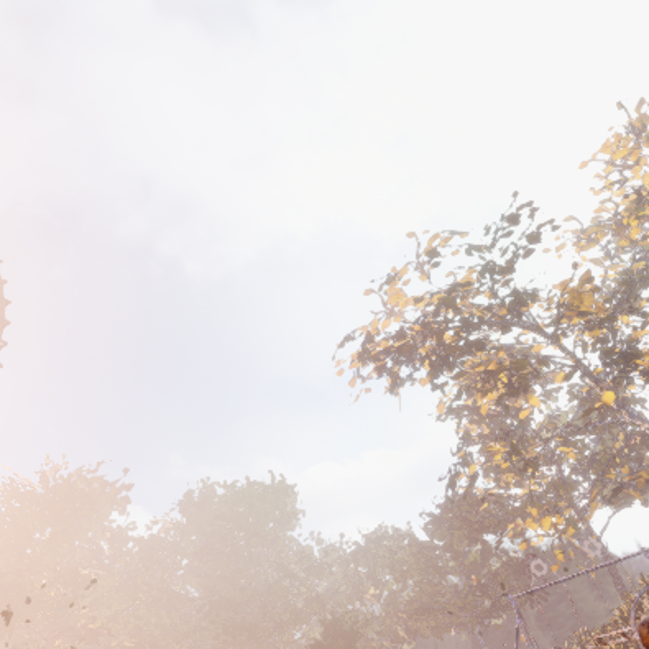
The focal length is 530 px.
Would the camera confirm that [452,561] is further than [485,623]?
Yes

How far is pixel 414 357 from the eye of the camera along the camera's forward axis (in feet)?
118

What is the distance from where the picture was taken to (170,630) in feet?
254

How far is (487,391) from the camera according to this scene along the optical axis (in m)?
33.4

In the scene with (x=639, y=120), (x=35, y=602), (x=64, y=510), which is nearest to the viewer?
(x=639, y=120)

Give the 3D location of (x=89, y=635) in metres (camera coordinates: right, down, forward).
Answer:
(-25.95, 34.37, 57.13)

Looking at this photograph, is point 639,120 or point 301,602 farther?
point 301,602

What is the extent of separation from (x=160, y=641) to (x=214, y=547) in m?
21.0

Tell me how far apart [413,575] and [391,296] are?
41.4 meters

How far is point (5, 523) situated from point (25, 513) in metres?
2.63

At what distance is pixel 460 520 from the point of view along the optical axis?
58164mm

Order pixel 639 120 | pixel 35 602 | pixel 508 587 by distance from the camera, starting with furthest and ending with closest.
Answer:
pixel 508 587 → pixel 35 602 → pixel 639 120

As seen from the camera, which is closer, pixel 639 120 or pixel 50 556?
pixel 639 120

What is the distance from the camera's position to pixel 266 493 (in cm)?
6134

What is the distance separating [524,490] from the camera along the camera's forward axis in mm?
56232

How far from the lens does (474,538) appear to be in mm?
58724

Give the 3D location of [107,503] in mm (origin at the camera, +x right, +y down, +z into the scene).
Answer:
(-29567, 24518, 70696)

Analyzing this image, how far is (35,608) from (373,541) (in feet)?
128

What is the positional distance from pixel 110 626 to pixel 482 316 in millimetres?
57173

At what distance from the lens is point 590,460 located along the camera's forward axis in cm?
5075

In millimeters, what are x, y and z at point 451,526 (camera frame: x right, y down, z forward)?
(14405, 23167, 60264)

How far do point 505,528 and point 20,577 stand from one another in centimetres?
4962

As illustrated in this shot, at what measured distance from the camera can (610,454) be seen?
52.9 metres
